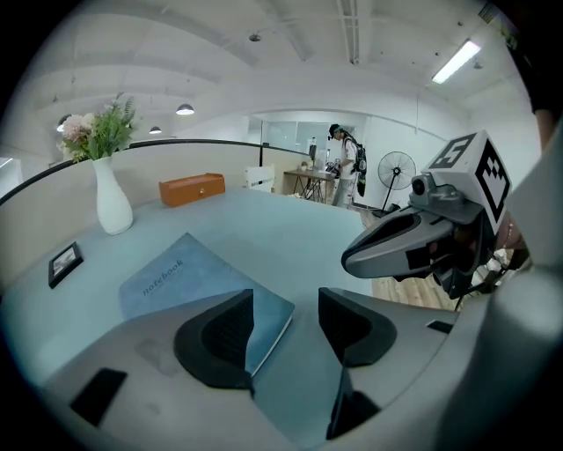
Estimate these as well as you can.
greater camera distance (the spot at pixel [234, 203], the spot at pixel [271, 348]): The spot at pixel [234, 203].
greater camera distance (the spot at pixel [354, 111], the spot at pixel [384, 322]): The spot at pixel [354, 111].
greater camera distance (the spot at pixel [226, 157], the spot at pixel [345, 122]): The spot at pixel [345, 122].
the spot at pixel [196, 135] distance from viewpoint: 370.4 cm.
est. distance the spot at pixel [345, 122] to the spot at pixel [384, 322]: 471.7 cm.
